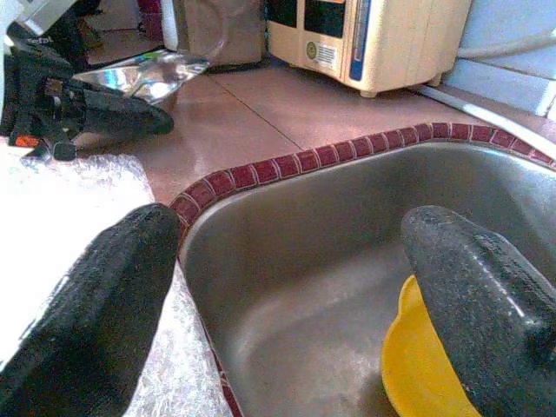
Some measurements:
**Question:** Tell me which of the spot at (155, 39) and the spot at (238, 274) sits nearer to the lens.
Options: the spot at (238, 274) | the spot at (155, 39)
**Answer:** the spot at (238, 274)

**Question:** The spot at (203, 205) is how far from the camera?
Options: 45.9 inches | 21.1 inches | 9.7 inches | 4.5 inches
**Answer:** 9.7 inches

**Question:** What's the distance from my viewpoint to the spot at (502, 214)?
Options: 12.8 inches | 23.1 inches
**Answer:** 12.8 inches

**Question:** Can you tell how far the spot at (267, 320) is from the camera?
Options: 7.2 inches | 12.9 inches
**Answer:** 12.9 inches

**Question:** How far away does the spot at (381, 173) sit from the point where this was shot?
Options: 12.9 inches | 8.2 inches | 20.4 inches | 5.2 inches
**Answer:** 12.9 inches

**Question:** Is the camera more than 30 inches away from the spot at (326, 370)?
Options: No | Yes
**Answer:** No

